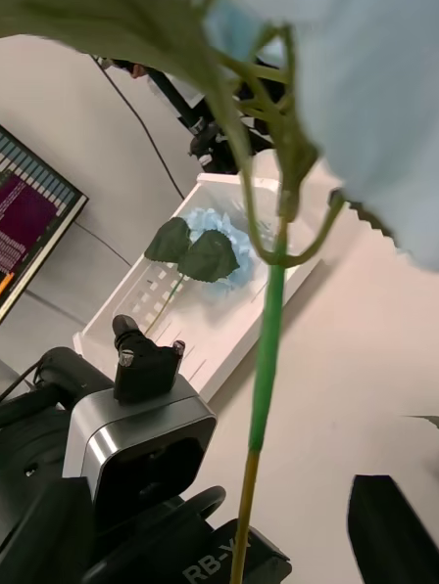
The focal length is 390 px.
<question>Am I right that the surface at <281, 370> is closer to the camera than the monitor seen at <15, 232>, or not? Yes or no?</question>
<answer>yes</answer>
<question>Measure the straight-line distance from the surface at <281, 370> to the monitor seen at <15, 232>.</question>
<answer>1701 millimetres</answer>
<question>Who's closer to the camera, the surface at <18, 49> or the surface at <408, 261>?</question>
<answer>the surface at <408, 261></answer>
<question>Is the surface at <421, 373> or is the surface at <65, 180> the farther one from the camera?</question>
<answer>the surface at <65, 180></answer>
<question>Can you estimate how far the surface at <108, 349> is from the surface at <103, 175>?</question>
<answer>1525 millimetres</answer>
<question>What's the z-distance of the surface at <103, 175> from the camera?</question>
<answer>1962 millimetres</answer>
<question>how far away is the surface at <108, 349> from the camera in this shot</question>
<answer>666 millimetres</answer>
